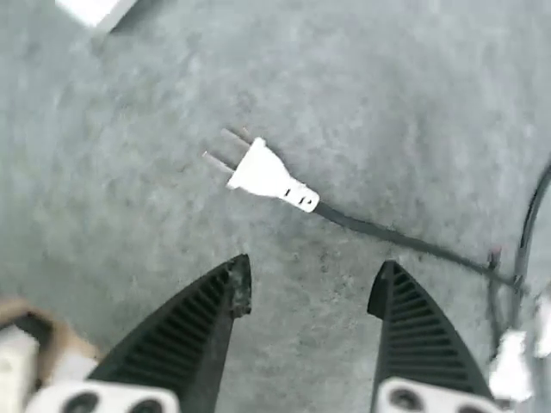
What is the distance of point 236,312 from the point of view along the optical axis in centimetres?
11.6

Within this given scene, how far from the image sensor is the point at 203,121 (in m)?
0.161

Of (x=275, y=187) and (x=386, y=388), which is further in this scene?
(x=275, y=187)

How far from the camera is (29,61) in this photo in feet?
0.470

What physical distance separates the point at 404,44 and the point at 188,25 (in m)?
0.093

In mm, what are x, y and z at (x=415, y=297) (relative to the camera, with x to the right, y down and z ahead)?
(37, 25, 108)

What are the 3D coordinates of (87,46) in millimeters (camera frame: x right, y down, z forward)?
(-74, -60, 146)

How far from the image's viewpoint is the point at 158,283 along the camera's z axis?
0.171 m

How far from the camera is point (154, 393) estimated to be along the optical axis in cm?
7.3

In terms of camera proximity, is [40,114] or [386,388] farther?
[40,114]

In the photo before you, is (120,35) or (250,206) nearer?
(120,35)

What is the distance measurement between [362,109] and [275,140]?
0.138ft

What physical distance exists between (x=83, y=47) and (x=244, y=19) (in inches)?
2.45

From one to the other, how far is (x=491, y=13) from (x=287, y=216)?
13.3 centimetres

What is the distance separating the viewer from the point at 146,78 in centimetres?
15.3

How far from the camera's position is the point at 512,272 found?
0.214 meters

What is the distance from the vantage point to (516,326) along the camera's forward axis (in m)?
0.223

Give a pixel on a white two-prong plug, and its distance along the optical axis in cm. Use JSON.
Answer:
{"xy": [263, 172], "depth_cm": 17.1}
